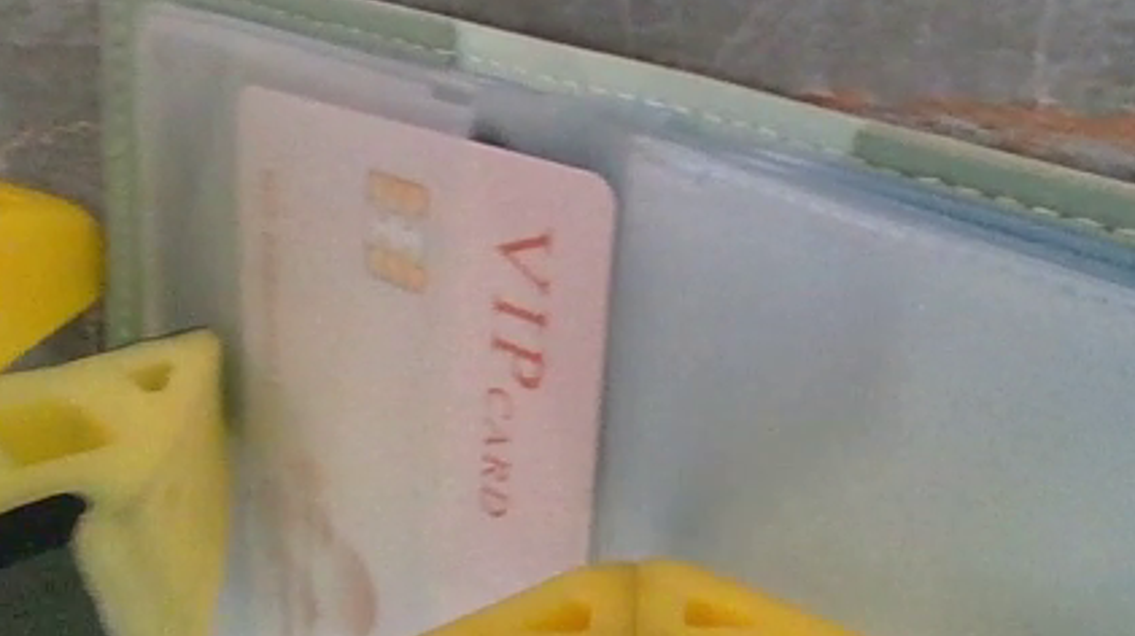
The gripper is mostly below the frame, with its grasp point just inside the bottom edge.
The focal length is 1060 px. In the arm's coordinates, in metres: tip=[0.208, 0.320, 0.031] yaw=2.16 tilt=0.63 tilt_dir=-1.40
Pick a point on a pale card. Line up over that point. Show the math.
Pale card: at (440, 362)
Going straight down, the gripper lands at: (712, 553)
Offset right in the picture ≈ -0.026 m
Offset up in the picture ≈ 0.016 m
Picture right, in the arm's axes = (cos(yaw), sin(yaw)) = (cos(2.16), sin(2.16)) = (-0.556, 0.831)
Picture up, in the arm's axes = (-sin(yaw), cos(yaw)) = (-0.831, -0.556)
Move = offset right × picture right + offset up × picture up = -0.026 × (-0.556, 0.831) + 0.016 × (-0.831, -0.556) = (0.001, -0.031) m
Goal = tip + move = (0.208, 0.320) + (0.001, -0.031) = (0.209, 0.289) m
Distance to move = √(0.001² + (-0.031)²) = 0.031 m
Already lined up (within 0.02 m)? 0.031 ≥ 0.02, so no
